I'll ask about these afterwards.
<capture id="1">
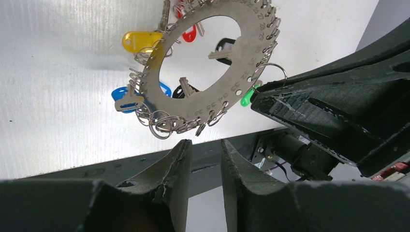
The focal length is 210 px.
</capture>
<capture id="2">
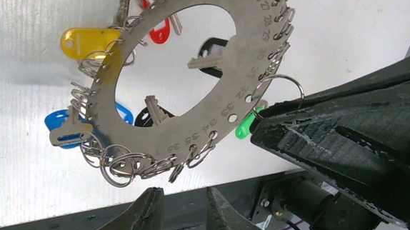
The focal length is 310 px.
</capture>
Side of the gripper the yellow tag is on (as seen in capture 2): left
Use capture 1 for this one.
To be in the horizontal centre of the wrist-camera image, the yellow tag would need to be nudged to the right.
